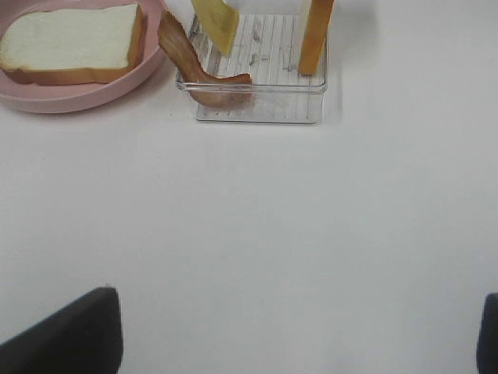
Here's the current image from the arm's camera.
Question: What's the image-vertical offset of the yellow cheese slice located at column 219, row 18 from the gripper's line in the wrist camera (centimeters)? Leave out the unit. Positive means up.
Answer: 7

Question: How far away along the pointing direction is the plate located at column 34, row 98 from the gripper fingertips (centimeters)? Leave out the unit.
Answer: 34

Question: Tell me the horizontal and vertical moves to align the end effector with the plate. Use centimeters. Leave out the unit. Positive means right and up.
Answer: (-23, 0)

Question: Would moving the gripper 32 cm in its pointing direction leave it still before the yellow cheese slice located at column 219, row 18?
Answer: Yes

